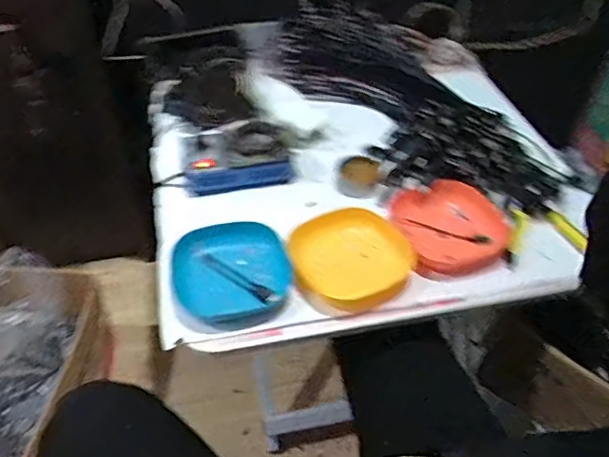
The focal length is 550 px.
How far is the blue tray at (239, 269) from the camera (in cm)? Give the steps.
Edge pixels: (170, 275), (293, 275)
True size ≈ 14.9 cm
Size in the image = 293 - 170 = 123 px
Distance from the camera = focal length * true size / size in the image = 550 * 14.9 / 123 = 66.6 cm
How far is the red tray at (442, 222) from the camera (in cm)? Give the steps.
Edge pixels: (391, 221), (507, 221)
True size ≈ 15.4 cm
Size in the image = 507 - 391 = 116 px
Distance from the camera = focal length * true size / size in the image = 550 * 15.4 / 116 = 73.0 cm
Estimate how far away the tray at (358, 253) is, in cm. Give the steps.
Edge pixels: (288, 254), (416, 255)
True size ≈ 15.9 cm
Size in the image = sqrt((416 - 288)^2 + (255 - 254)^2) = 128 px
Distance from the camera = focal length * true size / size in the image = 550 * 15.9 / 128 = 68.3 cm
